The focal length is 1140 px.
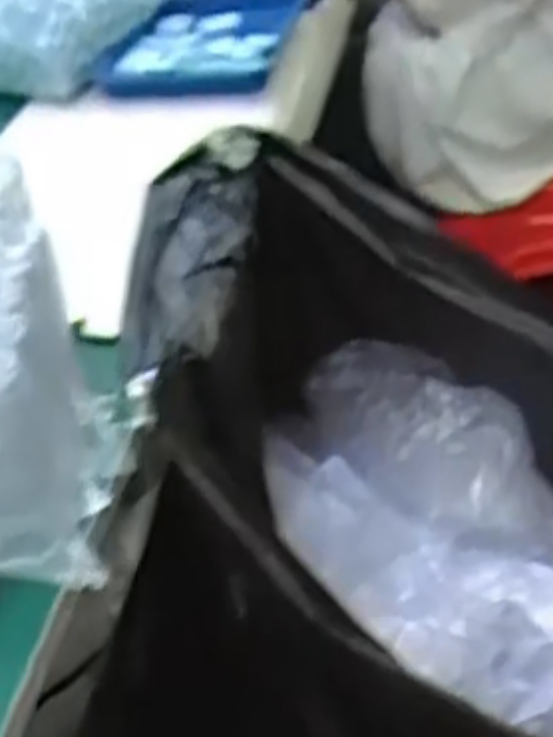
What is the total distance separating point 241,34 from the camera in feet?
3.511

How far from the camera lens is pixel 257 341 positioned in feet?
3.214

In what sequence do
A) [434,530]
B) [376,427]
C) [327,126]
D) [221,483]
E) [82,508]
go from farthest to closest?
[327,126]
[376,427]
[434,530]
[221,483]
[82,508]

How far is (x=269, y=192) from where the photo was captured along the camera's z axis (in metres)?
0.879

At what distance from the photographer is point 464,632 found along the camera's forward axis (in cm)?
74.4

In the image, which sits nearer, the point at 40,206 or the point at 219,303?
the point at 219,303

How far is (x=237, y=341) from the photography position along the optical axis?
97.4cm

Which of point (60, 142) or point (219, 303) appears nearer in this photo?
point (219, 303)

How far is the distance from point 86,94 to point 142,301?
34.0 centimetres

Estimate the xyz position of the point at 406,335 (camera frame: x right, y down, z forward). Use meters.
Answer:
(0.112, -0.028, 0.985)

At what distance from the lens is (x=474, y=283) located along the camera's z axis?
85.4 centimetres

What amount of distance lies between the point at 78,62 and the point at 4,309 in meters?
0.511

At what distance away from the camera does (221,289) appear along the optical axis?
2.377 feet

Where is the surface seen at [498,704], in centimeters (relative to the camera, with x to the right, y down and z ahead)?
(15.2, 22.9, 77.5)

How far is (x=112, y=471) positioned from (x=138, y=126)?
0.468 metres

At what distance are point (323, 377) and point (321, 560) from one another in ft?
0.910

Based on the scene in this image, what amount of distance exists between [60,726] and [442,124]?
821mm

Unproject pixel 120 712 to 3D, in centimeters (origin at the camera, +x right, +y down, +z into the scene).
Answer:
(-15.5, 34.1, 111.0)

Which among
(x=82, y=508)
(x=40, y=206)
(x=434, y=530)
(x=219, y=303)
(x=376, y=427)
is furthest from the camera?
(x=40, y=206)

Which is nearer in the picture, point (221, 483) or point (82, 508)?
point (82, 508)

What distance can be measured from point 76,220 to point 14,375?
0.615 m

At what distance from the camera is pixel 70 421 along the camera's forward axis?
22.63 inches

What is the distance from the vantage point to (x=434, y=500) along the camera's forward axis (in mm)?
841
